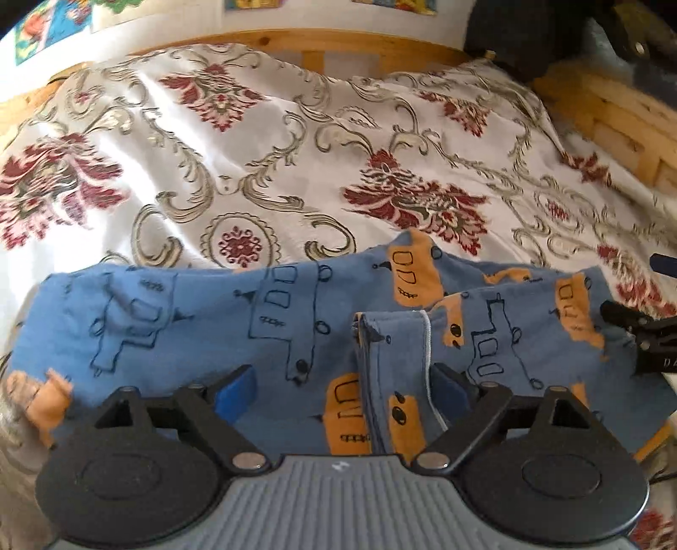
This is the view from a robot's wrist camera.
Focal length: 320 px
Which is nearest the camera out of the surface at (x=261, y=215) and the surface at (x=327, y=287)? The surface at (x=327, y=287).
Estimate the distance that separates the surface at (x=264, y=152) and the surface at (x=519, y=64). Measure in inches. roughly 19.6 inches
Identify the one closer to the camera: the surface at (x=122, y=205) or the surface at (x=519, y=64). It's the surface at (x=122, y=205).
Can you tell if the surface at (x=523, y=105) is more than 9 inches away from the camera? Yes
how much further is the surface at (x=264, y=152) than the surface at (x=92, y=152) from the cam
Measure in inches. 4.7 inches more distance.
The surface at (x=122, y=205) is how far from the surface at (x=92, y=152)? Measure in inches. approx 3.5 inches
